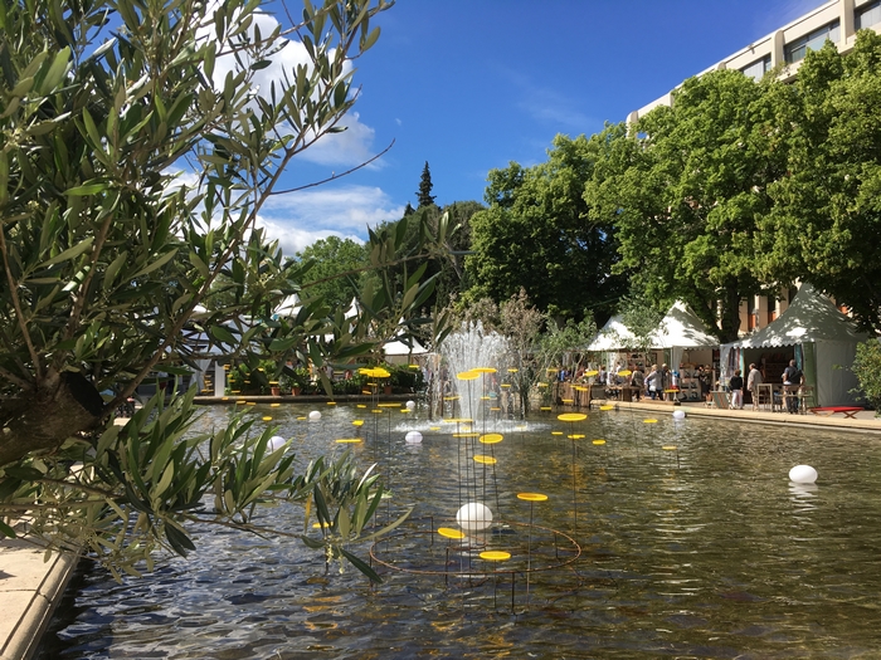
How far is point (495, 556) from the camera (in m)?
6.828
